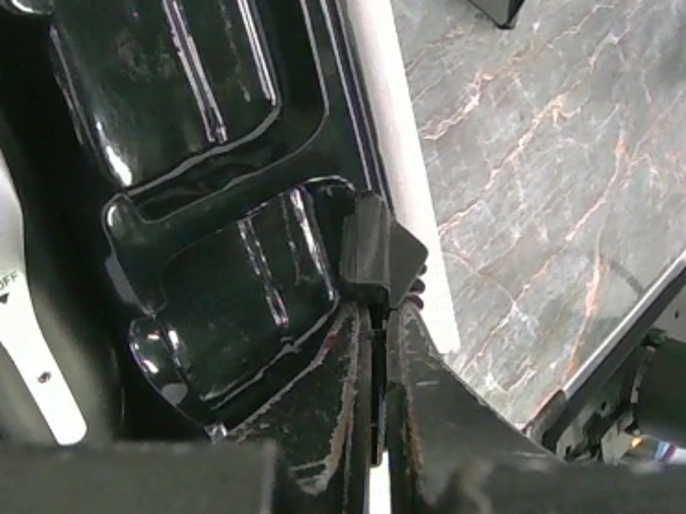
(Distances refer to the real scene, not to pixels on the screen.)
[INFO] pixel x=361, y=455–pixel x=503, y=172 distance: 26 cm
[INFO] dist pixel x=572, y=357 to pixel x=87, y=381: 31 cm
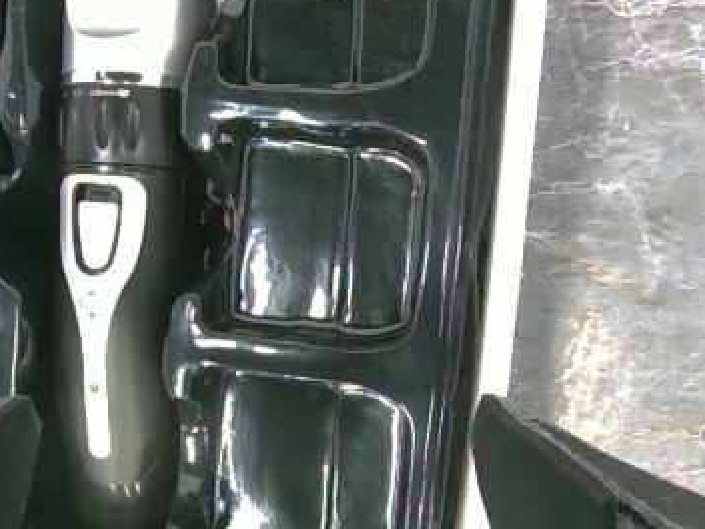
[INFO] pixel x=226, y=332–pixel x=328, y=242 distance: 3 cm
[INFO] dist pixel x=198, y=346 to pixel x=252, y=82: 7 cm
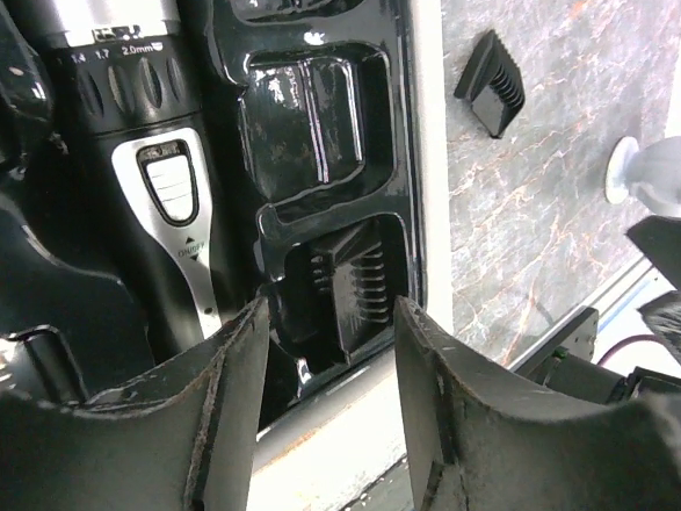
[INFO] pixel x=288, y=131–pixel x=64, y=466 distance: 13 cm
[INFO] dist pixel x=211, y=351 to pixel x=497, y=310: 30 cm
